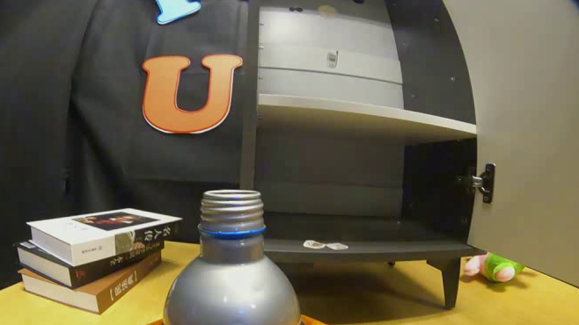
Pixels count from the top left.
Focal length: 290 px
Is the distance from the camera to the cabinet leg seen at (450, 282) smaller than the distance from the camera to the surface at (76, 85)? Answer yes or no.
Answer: Yes.
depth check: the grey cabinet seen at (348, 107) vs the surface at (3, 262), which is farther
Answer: surface at (3, 262)
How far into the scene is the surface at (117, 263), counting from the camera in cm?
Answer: 35.7
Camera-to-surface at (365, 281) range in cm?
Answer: 49.8
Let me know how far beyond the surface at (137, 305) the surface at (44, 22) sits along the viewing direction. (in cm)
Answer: 18.7
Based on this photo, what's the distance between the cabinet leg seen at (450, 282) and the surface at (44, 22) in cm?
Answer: 123.5
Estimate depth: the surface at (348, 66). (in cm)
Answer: 62.4
